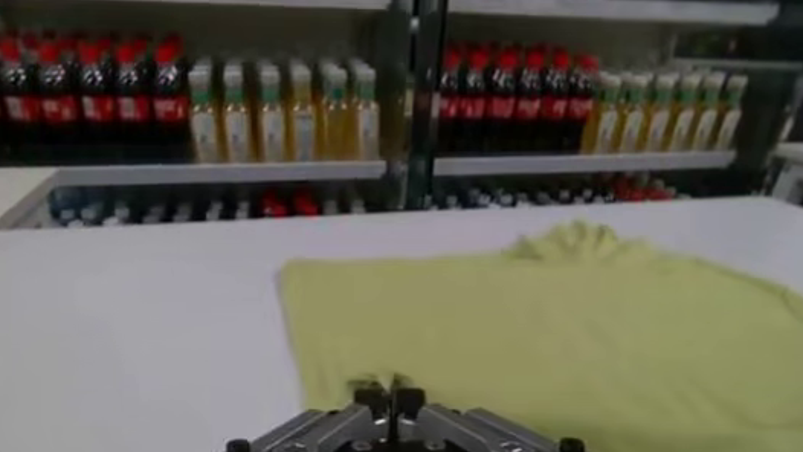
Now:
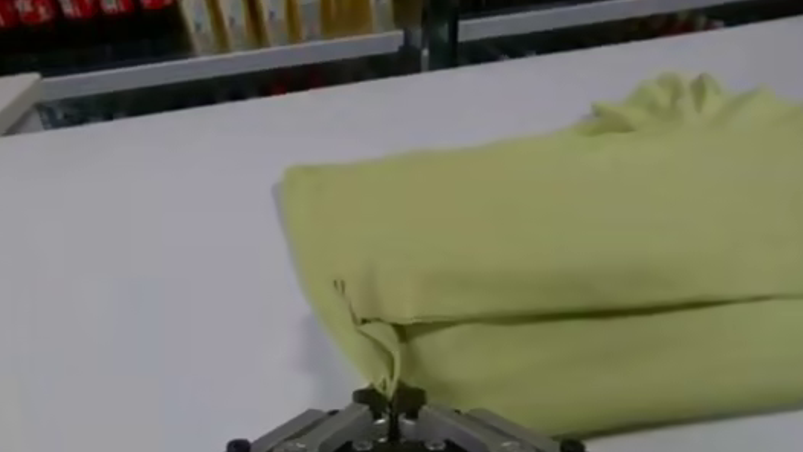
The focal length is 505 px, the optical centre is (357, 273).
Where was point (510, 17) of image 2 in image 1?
[480, 160]
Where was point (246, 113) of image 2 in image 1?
[240, 233]
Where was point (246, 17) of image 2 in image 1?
[248, 136]
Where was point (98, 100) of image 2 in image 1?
[100, 188]
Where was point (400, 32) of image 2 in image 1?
[383, 162]
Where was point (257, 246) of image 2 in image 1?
[238, 361]
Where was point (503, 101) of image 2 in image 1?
[461, 247]
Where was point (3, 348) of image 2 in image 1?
[6, 435]
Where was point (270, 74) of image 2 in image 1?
[263, 183]
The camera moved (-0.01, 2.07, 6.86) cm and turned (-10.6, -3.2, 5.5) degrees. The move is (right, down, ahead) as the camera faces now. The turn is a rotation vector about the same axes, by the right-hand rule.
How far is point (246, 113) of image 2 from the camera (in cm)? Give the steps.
Same point in image 1: (240, 233)
Lens distortion: small
With the camera's turn undone = (240, 233) rotated by (10.6, 3.2, -5.5) degrees = (258, 148)
Shift in y = 148 - 113 = 35 px
Pixels from centre = 148 - 273 = -125 px
Depth = (focal length × move down - pixels from centre × move ahead) / shift = (505 × 2.07 - (-125) × 6.86) / 35 = (1045.35 - (-857.5)) / 35 = 1902.85 / 35 = 54.4 cm
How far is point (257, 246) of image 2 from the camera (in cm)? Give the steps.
Same point in image 1: (238, 361)
Lens distortion: small
With the camera's turn undone = (238, 361) rotated by (10.6, 3.2, -5.5) degrees = (273, 276)
Shift in y = 276 - 246 = 30 px
Pixels from centre = 276 - 273 = 3 px
Depth = (focal length × move down - pixels from centre × move ahead) / shift = (505 × 2.07 - 3 × 6.86) / 30 = (1045.35 - 20.58) / 30 = 1024.77 / 30 = 34.2 cm
